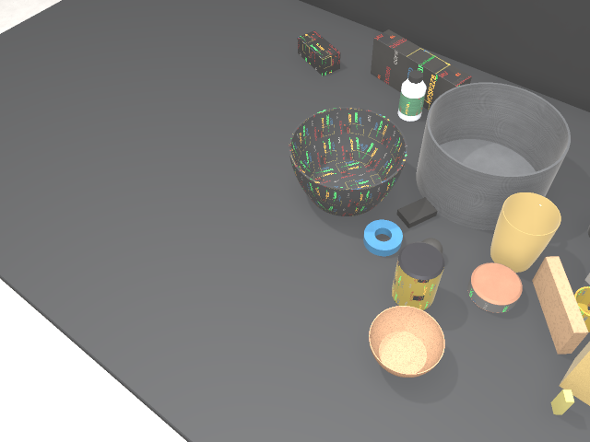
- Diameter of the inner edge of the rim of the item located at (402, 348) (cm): 11
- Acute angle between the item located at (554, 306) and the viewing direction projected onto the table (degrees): 1
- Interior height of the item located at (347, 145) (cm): 11
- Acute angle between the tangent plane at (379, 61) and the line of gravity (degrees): 0
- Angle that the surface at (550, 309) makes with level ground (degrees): 90
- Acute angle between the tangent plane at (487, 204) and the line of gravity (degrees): 0
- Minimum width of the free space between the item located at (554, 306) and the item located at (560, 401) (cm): 8
